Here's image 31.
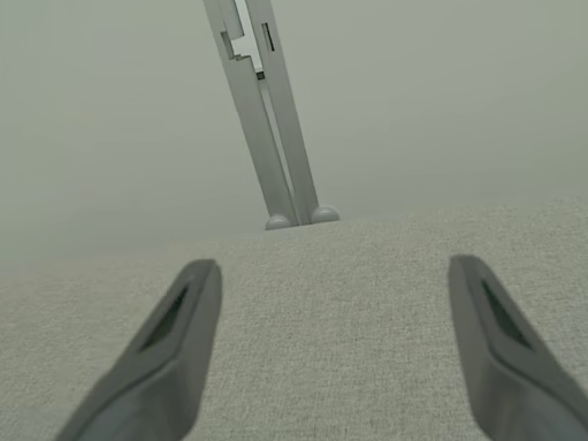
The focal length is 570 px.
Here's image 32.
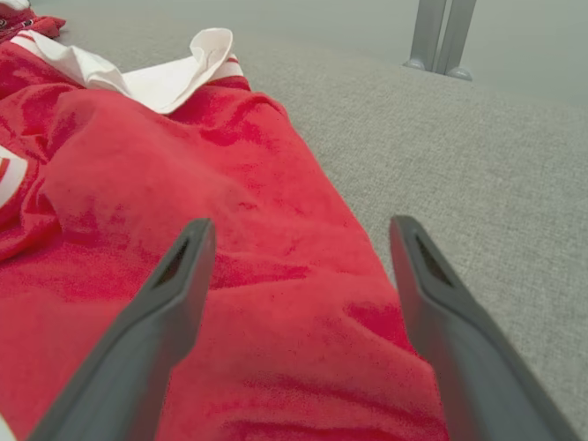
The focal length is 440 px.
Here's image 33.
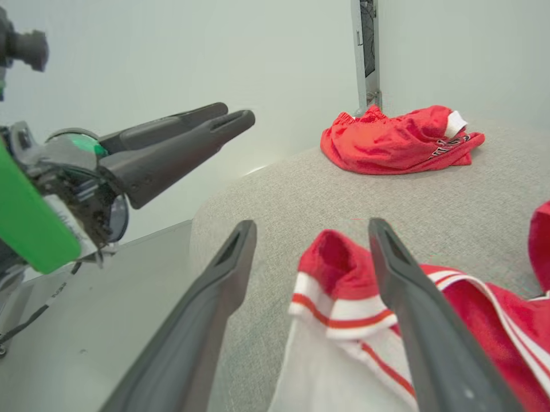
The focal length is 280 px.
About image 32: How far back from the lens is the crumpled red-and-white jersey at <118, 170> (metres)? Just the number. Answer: 0.181
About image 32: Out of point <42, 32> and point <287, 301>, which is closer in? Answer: point <287, 301>
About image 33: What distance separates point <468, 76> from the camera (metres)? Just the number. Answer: 0.678
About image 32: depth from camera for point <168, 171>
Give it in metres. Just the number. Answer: 0.177
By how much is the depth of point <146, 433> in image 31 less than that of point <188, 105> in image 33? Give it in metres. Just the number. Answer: 0.661
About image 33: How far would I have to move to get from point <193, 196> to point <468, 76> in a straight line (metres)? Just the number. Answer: 0.822
